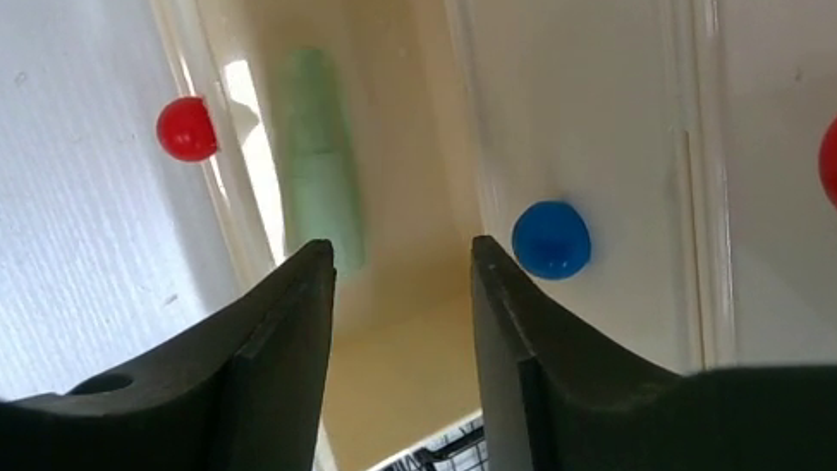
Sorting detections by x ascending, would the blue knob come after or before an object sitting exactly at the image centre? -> after
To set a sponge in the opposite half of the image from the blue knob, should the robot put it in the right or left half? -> left
